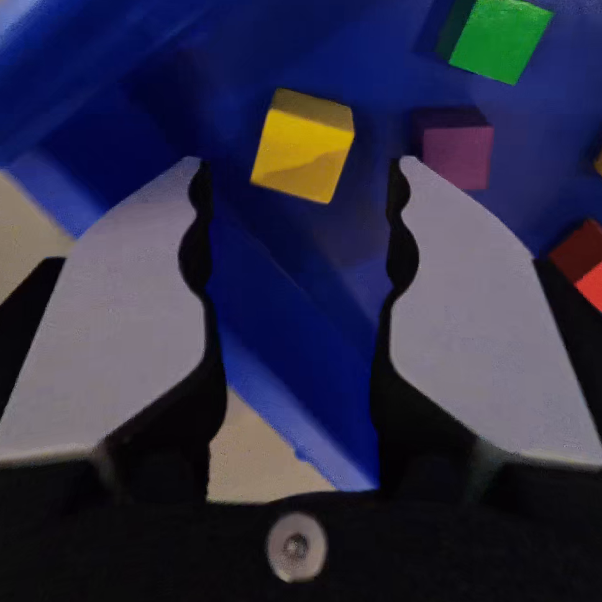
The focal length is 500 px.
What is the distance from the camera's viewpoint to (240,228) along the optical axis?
0.184 metres

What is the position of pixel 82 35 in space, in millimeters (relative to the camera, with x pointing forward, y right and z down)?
(67, -32, -39)

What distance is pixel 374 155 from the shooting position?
0.165m

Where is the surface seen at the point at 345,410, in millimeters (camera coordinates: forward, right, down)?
(196, 16, 36)

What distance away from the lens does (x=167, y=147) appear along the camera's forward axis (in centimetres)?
16.2

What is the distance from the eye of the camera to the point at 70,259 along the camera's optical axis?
91mm

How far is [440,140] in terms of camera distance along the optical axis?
0.463 ft

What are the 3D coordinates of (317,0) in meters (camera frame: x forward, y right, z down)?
(0.133, 0.005, -0.090)

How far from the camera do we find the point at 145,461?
71 mm

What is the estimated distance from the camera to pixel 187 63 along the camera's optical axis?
0.146 m

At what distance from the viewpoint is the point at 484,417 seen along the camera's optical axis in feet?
0.229

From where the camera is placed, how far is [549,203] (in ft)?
0.572
